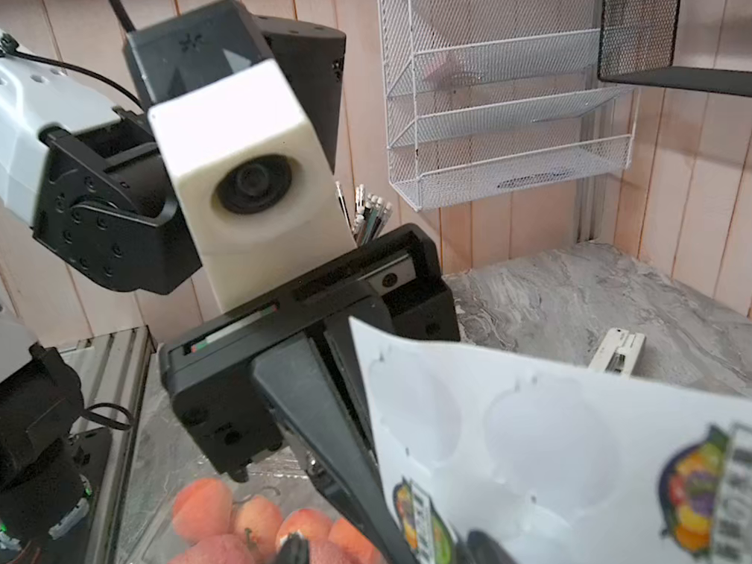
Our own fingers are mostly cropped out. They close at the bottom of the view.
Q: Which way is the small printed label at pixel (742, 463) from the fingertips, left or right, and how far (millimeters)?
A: I'd say 41 mm to the right.
